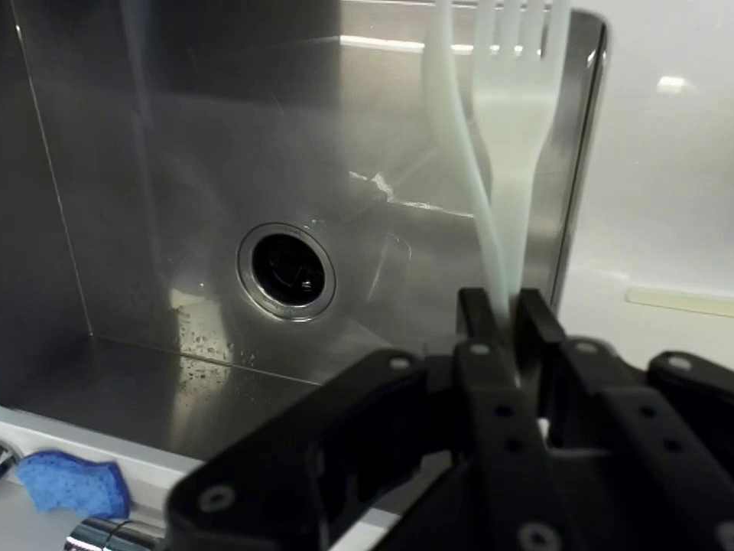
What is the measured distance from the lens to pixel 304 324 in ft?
2.120

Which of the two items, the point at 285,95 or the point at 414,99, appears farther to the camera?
the point at 285,95

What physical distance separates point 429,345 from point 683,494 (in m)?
0.511

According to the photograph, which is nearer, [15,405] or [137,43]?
[137,43]

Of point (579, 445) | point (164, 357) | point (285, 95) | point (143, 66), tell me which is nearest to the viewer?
point (579, 445)

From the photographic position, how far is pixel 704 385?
109 millimetres

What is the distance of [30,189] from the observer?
0.636 meters

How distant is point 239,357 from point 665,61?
563 mm

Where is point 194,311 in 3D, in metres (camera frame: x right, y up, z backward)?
(-0.207, -0.043, -0.688)

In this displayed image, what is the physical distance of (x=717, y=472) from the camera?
0.079 m

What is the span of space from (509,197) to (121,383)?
63.3cm

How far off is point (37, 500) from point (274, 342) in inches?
11.53

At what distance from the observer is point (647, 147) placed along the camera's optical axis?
0.951 feet

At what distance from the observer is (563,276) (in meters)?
0.337

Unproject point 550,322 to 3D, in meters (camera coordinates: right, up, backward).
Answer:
(0.047, -0.012, -0.142)

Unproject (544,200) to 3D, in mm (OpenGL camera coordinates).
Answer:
(105, 45, -327)

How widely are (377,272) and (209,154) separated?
8.31 inches

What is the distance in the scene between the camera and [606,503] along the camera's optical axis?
8.4 centimetres

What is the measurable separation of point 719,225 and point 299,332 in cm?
45.9

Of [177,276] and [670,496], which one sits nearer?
[670,496]

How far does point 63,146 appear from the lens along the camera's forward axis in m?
0.642

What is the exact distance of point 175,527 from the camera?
79 mm

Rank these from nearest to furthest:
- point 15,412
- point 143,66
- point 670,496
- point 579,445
point 670,496 → point 579,445 → point 143,66 → point 15,412
